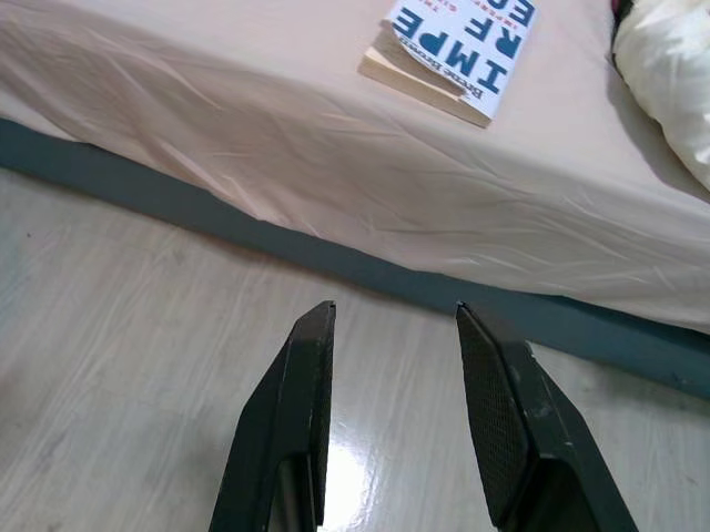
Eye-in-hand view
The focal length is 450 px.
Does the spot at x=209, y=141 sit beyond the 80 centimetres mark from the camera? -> No
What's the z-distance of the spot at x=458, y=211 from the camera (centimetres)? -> Approx. 53.5 centimetres
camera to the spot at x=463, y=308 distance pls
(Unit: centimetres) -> Approx. 10.6 centimetres
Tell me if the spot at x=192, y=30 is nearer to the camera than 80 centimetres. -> Yes
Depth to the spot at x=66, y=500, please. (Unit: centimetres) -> Approx. 60.7 centimetres
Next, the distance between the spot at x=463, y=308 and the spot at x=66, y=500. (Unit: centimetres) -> Approx. 71.8 centimetres
